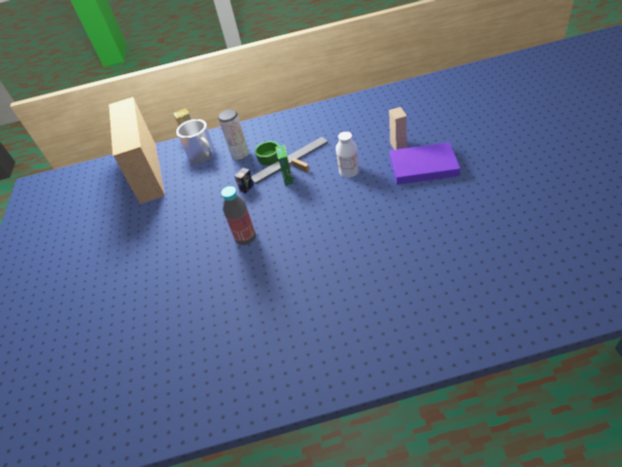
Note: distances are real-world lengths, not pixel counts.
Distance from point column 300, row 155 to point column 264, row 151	0.11 m
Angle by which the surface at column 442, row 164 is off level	0 degrees
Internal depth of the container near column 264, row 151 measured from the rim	0.03 m
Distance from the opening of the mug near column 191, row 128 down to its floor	0.09 m
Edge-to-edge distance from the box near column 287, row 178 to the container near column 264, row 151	0.05 m
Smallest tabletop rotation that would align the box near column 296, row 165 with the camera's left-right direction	40 degrees
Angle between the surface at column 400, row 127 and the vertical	0 degrees
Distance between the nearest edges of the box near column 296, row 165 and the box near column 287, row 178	0.02 m
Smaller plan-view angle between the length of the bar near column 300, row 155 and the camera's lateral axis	36 degrees
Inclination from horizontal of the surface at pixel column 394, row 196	0 degrees
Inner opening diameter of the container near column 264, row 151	0.06 m
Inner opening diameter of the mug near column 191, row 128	0.08 m
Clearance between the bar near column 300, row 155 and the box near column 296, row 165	0.01 m
